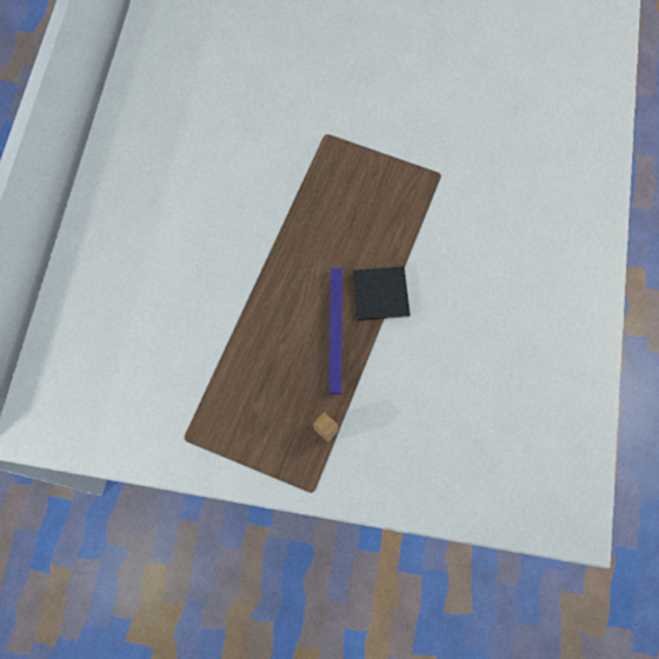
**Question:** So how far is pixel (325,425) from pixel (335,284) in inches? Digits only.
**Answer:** 9.3

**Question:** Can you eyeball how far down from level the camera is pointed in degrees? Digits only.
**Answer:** 72

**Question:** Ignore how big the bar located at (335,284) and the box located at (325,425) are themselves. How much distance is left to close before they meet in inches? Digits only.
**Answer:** 1.5

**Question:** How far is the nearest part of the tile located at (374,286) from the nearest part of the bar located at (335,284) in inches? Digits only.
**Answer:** 0.7

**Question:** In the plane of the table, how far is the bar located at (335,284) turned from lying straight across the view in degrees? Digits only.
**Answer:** 89

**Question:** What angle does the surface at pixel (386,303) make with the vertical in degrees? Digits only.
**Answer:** 90

